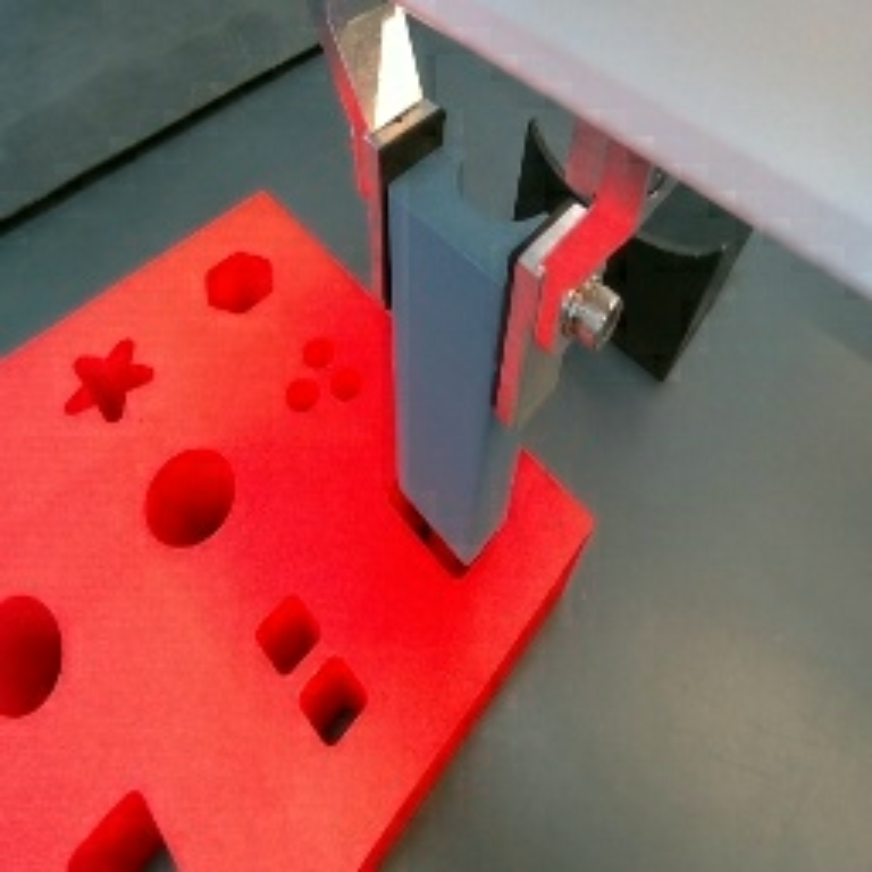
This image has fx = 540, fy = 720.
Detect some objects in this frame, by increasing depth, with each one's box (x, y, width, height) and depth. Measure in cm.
red board with holes: [0, 194, 589, 678], 18.8 cm
black curved plastic part: [514, 119, 239, 263], 28.0 cm

